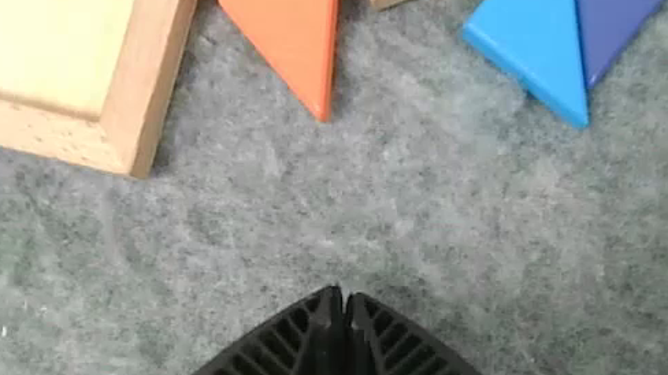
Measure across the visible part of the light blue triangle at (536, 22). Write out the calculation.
Physical size ≈ 2.4 cm
Edges: (462, 31), (577, 18)
Apparent size = sqrt((577 - 462)^2 + (31 - 18)^2) = 116 px
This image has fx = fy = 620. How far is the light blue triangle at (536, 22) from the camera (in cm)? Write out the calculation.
Distance from the camera = focal length * physical size / apparent size = 620 * 2.4 / 116 = 12.8 cm
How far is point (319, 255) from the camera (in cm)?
13.6
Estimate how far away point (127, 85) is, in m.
0.132
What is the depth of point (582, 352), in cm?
13.4
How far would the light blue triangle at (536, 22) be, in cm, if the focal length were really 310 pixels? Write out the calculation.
Distance from the camera = focal length * physical size / apparent size = 310 * 2.4 / 116 = 6.4 cm
